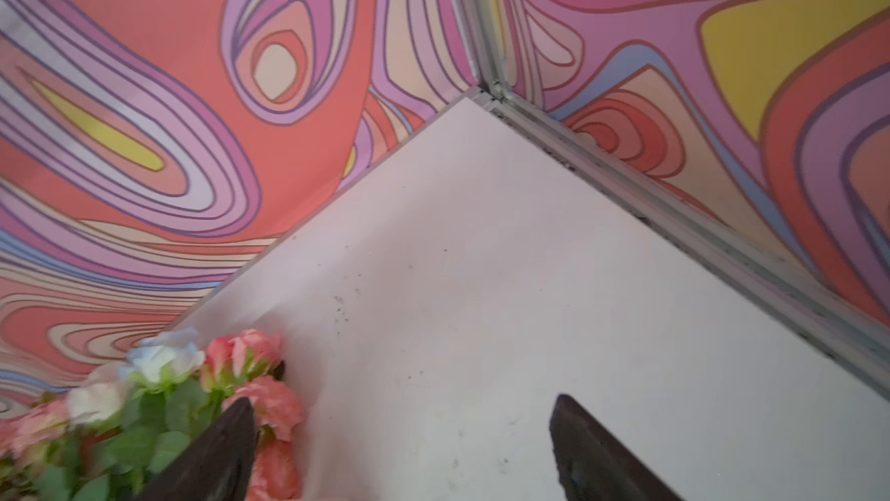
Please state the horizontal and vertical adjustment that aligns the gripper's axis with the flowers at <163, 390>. left: 10.7 inches, down: 9.6 inches
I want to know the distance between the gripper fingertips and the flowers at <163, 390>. 16.3 inches
